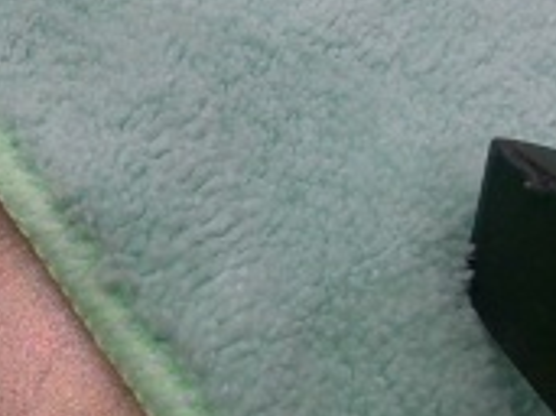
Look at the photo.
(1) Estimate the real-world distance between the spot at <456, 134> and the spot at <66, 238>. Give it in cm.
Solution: Around 5.7 cm.
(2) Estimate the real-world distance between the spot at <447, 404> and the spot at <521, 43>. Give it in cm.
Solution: Around 5.8 cm.
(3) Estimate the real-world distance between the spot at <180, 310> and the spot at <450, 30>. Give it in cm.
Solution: Around 6.2 cm.
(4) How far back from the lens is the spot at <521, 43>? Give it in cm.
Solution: 11.6 cm, roughly.
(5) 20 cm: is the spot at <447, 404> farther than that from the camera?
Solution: No
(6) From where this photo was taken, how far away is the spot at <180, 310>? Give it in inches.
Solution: About 3.4 in from the camera.
